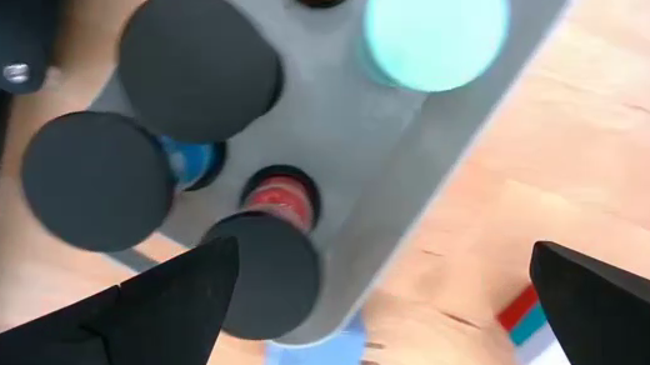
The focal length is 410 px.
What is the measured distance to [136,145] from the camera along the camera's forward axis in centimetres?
13.1

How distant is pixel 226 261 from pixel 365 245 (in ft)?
0.35

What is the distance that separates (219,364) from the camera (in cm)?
26.7

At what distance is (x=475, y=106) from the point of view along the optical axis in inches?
6.48

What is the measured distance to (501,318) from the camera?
0.857 feet

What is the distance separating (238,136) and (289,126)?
0.03 meters

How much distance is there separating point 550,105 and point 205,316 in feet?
0.74

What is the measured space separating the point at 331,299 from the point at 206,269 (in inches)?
4.59

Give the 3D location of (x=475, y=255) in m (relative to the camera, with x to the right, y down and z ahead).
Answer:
(0.096, 0.047, 0.253)

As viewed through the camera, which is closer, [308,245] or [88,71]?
[308,245]

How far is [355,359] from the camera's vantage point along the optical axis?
0.24 metres

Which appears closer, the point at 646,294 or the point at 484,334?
the point at 646,294

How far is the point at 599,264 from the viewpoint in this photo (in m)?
0.09

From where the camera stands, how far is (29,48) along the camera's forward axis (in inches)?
7.76

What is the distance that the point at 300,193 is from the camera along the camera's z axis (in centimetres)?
20.9

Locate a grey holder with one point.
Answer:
(443, 144)

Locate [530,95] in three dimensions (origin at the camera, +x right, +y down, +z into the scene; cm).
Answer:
(12.0, -5.1, 23.0)

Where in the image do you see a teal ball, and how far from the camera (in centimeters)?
(434, 19), 12.5 centimeters

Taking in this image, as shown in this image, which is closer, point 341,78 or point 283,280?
point 283,280
